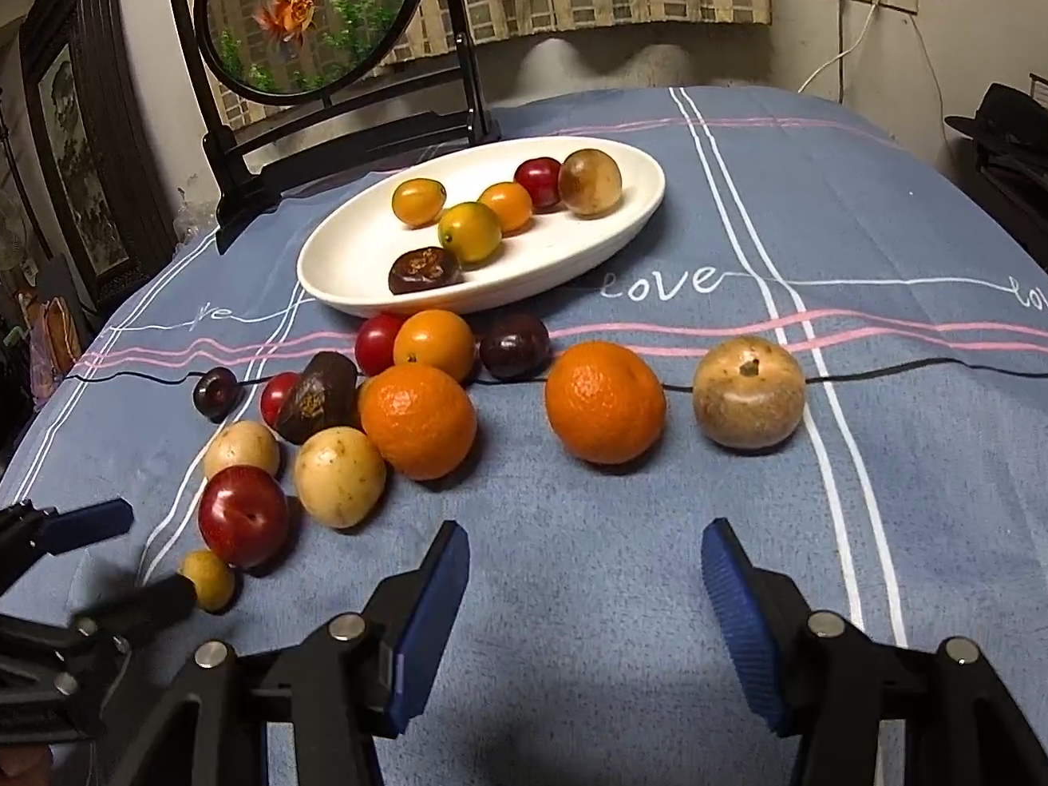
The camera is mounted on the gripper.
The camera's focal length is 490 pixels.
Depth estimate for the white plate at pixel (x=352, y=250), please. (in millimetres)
323 mm, roughly.

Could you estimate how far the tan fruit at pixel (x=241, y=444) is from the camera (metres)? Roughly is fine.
Looks like 0.18 m.

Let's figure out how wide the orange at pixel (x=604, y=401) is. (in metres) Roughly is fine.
I'd say 0.04 m.

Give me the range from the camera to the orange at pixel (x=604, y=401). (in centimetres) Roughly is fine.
The orange at pixel (x=604, y=401) sits about 16 cm away.

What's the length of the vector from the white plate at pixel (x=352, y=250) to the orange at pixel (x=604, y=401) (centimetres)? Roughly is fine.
It's about 27 cm.

